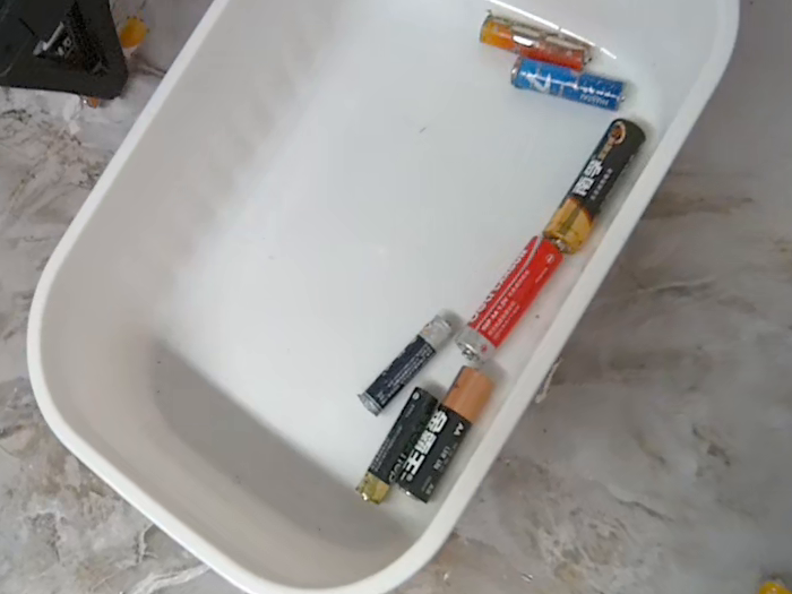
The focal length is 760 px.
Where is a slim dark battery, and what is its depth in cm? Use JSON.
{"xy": [373, 485], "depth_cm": 28.0}
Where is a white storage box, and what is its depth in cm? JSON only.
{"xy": [336, 174], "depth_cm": 32.0}
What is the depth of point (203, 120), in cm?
28.9
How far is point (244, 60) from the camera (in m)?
0.294
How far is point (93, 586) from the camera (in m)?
0.310
